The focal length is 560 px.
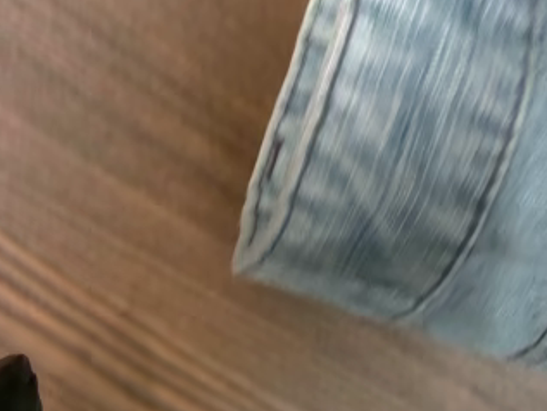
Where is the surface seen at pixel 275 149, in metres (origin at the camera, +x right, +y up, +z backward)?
(0.001, 0.015, -0.151)

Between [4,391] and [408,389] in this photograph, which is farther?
[408,389]

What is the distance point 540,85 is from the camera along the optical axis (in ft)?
0.51

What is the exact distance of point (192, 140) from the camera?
148 millimetres

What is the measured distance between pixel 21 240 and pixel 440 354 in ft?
0.42

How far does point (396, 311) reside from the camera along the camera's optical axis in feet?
0.56

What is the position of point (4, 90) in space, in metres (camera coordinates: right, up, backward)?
(-0.065, 0.028, -0.139)

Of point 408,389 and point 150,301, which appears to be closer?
point 150,301

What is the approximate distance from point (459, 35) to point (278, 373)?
11.1cm

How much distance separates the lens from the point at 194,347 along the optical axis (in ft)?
0.54

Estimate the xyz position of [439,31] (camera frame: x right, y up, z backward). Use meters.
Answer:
(0.045, 0.047, -0.146)

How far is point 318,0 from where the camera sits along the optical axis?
0.14m

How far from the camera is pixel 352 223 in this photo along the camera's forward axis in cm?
15.9

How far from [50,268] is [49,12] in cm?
6.5

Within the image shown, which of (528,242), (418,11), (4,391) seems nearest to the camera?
(4,391)

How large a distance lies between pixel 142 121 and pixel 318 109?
0.150ft

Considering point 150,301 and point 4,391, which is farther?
point 150,301

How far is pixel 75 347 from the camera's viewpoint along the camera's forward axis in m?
0.16

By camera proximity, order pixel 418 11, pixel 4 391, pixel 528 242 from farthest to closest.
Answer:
pixel 528 242 → pixel 418 11 → pixel 4 391

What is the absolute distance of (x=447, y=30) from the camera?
0.481 feet

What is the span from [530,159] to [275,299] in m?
0.09

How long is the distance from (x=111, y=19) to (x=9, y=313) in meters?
0.08

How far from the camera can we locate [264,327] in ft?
0.54
